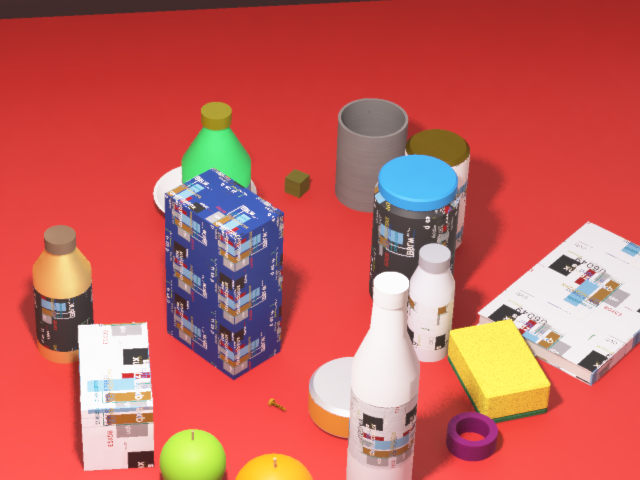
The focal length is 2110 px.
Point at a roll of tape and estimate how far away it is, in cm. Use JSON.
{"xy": [473, 426], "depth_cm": 198.8}
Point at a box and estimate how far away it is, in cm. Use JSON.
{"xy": [116, 396], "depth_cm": 190.4}
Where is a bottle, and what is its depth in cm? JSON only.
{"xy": [61, 295], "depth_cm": 200.1}
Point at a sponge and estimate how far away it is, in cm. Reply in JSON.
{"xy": [498, 371], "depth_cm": 200.6}
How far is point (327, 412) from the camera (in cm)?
196.6
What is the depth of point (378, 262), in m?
2.10
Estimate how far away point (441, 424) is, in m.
2.00
